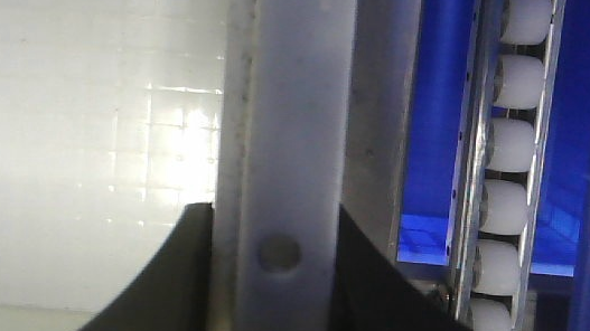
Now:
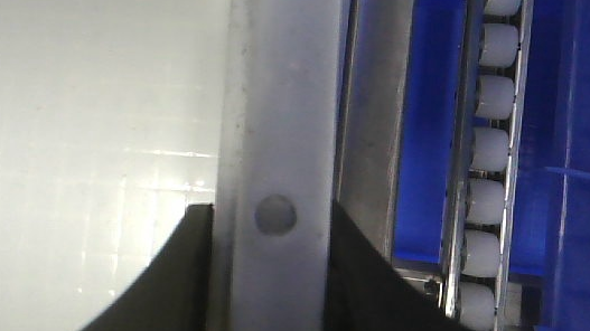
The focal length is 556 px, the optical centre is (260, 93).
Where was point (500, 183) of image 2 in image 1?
[522, 187]
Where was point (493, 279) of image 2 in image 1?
[509, 297]
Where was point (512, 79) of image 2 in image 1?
[540, 60]
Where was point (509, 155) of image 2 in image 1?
[534, 154]
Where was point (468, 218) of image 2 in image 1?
[482, 228]
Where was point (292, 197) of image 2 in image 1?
moved
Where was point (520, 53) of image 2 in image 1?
[551, 27]
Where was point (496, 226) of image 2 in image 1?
[515, 236]
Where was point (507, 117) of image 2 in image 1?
[533, 108]
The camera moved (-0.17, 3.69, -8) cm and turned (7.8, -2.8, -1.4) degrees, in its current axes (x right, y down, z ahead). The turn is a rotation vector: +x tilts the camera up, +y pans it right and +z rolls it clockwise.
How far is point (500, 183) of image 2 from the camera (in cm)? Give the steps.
In image 1: (522, 187)
Lens distortion: small
Without the rotation = (522, 187) rotated by (-7.8, 2.8, 1.4) degrees = (562, 278)
Parallax in y = 278 - 183 = 95 px
Pixels from centre = 278 - 93 = 185 px
Depth = (focal length · move down - pixels from centre · move ahead) / parallax = (556 · 3.69 - 185 · (-8)) / 95 = (2051.64 - (-1480)) / 95 = 3531.64 / 95 = 37.2 cm
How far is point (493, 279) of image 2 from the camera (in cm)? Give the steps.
In image 1: (509, 297)
Lens distortion: small
Without the rotation = (509, 297) rotated by (-7.8, 2.8, 1.4) degrees = (553, 402)
Parallax in y = 402 - 279 = 123 px
Pixels from centre = 402 - 93 = 309 px
Depth = (focal length · move down - pixels from centre · move ahead) / parallax = (556 · 3.69 - 309 · (-8)) / 123 = (2051.64 - (-2472)) / 123 = 4523.64 / 123 = 36.8 cm
